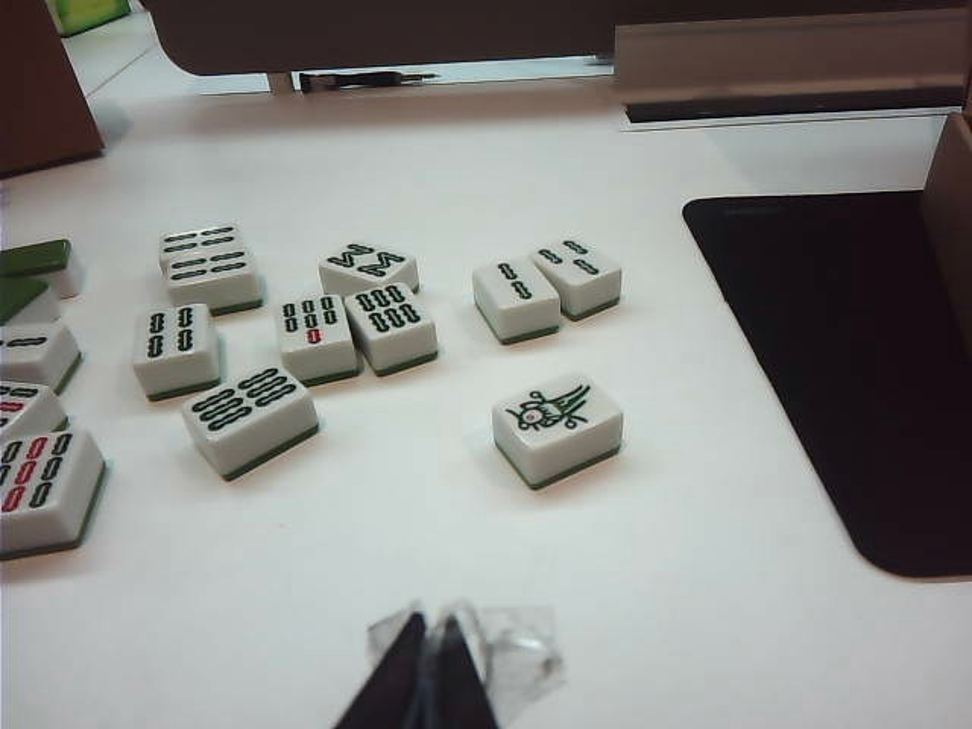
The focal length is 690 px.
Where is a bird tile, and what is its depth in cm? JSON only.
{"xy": [559, 432], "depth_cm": 26.0}
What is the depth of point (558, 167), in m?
0.512
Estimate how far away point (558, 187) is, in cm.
48.5
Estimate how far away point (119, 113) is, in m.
0.658
